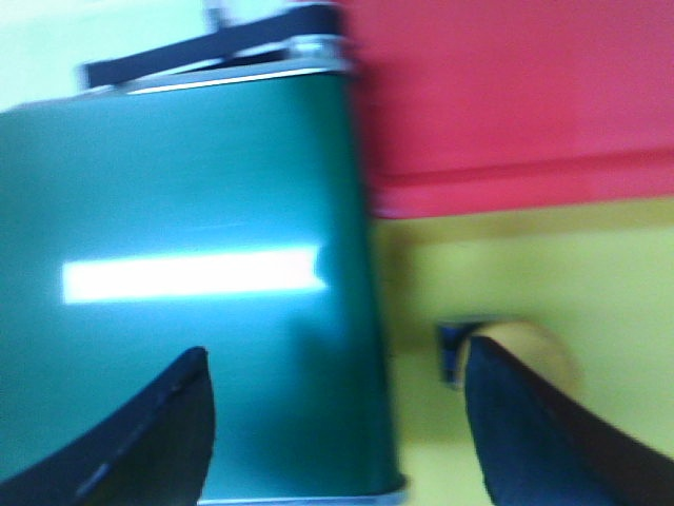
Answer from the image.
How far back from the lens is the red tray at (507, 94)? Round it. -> 25 centimetres
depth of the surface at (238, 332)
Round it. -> 19 centimetres
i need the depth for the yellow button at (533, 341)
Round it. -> 17 centimetres
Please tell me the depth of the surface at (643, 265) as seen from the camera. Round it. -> 24 centimetres
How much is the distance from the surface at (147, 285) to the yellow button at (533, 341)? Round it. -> 14 centimetres
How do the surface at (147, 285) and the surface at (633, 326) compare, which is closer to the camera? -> The surface at (147, 285)
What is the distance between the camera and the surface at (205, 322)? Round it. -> 19 centimetres
